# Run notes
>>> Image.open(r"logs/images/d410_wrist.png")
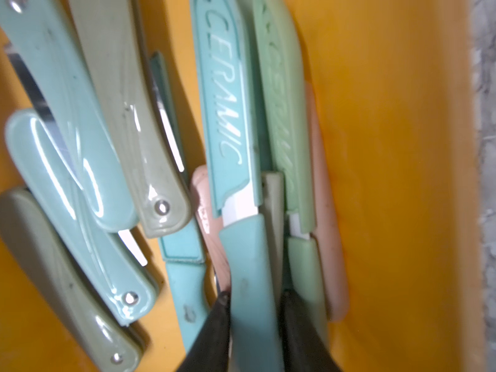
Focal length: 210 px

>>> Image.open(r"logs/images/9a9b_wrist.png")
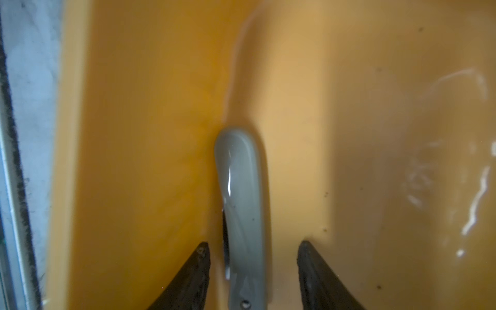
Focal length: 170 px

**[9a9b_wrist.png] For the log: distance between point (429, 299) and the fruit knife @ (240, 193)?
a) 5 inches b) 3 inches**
a

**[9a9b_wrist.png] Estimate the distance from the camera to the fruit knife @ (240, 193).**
4 inches

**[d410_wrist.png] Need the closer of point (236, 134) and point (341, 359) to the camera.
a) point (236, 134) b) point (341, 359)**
a

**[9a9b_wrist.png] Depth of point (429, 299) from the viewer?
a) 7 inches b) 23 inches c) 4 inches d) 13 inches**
c

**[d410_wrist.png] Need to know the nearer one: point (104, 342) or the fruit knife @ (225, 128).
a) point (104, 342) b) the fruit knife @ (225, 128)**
b

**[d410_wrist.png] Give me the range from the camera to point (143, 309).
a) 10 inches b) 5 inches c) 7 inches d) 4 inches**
d

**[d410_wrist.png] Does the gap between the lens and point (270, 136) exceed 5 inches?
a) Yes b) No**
b

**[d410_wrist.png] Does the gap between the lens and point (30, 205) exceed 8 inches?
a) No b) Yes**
a

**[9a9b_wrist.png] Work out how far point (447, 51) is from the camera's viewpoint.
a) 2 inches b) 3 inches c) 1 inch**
b

